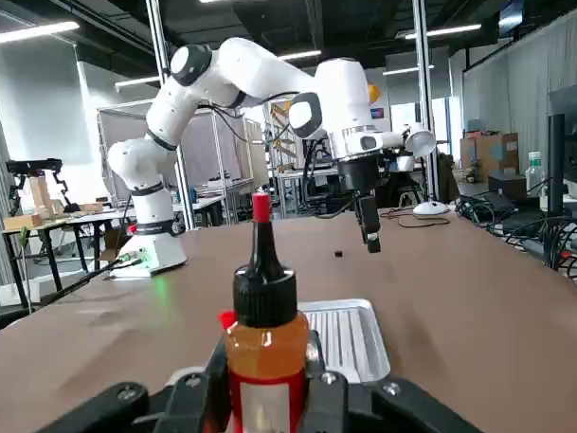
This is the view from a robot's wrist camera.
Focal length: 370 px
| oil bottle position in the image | (263, 344) |
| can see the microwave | no |
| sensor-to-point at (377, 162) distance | 662 mm |
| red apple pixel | red apple not found |
